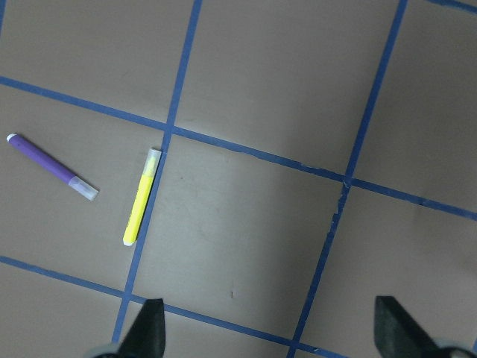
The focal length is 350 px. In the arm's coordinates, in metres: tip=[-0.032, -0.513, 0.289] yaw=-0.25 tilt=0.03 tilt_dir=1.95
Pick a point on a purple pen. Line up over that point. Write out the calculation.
Purple pen: at (16, 139)
Where the gripper would land: (255, 203)
Offset right in the image ≈ -0.307 m
Offset up in the image ≈ 0.090 m
Image right, in the arm's axes = (cos(yaw), sin(yaw)) = (cos(-0.25), sin(-0.25)) = (0.969, -0.247)
Image up, in the arm's axes = (-sin(yaw), cos(yaw)) = (0.247, 0.969)
Move = offset right × image right + offset up × image up = -0.307 × (0.969, -0.247) + 0.090 × (0.247, 0.969) = (-0.275, 0.163) m
Goal = tip + move = (-0.032, -0.513) + (-0.275, 0.163) = (-0.307, -0.350) m
Length of the move = √((-0.275)² + 0.163²) = 0.320 m
Lined up before moving (within 0.02 m)? 0.320 ≥ 0.02, so no
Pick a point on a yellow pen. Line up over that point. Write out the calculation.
Yellow pen: at (153, 158)
Where the gripper would land: (255, 203)
Offset right in the image ≈ -0.131 m
Offset up in the image ≈ 0.063 m
Image right, in the arm's axes = (cos(yaw), sin(yaw)) = (cos(-0.25), sin(-0.25)) = (0.969, -0.247)
Image up, in the arm's axes = (-sin(yaw), cos(yaw)) = (0.247, 0.969)
Move = offset right × image right + offset up × image up = -0.131 × (0.969, -0.247) + 0.063 × (0.247, 0.969) = (-0.111, 0.093) m
Goal = tip + move = (-0.032, -0.513) + (-0.111, 0.093) = (-0.143, -0.420) m
Length of the move = √((-0.111)² + 0.093²) = 0.145 m
Lined up before moving (within 0.02 m)? 0.145 ≥ 0.02, so no
